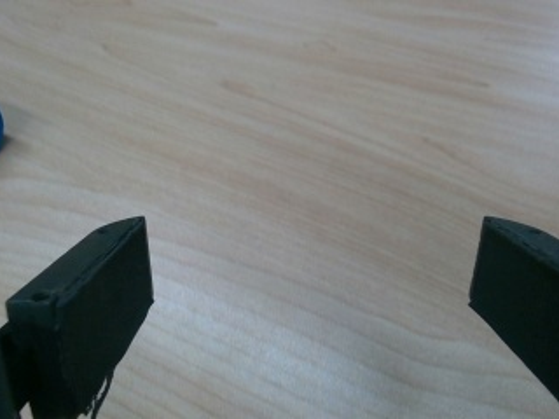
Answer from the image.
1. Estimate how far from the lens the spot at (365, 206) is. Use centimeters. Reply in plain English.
Seen from the camera, the spot at (365, 206) lies at a depth of 17.1 centimeters.
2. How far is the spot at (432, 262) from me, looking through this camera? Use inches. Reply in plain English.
Relative to the camera, the spot at (432, 262) sits at a depth of 6.1 inches.
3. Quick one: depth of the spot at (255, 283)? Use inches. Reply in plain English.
The z-distance from the camera to the spot at (255, 283) is 6.0 inches.
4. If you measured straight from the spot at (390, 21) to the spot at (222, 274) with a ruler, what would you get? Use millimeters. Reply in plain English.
The vector from the spot at (390, 21) to the spot at (222, 274) has a length of 207 millimeters.
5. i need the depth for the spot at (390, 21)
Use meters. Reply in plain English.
The camera is separated from the spot at (390, 21) by 0.254 meters.
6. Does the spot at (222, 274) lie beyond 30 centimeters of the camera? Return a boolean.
False
